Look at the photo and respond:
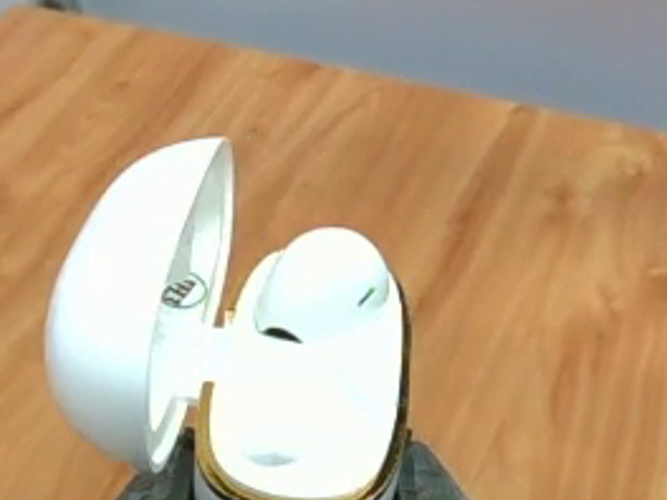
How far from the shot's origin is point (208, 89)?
2.801 ft

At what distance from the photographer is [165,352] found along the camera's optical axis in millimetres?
120

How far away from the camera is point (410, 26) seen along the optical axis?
2.941ft

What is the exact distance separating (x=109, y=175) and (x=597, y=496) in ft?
1.32

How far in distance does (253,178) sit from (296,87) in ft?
0.39

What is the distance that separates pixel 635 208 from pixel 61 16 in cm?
50.8

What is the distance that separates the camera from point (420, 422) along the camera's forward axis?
597 mm

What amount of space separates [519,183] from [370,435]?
25.99 inches

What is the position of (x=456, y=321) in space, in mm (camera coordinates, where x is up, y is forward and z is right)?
(-44, 658, 73)

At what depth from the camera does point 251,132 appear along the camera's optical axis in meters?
0.81

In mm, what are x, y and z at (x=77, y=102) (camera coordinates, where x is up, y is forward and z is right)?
(112, 841, -197)

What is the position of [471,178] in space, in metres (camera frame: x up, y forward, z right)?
(0.048, 0.766, 0.095)

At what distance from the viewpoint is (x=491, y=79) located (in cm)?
90.0

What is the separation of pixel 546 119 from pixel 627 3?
0.10 meters

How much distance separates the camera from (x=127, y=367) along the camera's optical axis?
10.7cm

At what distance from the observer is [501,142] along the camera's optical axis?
0.80 metres

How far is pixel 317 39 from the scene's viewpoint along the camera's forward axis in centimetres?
93.6
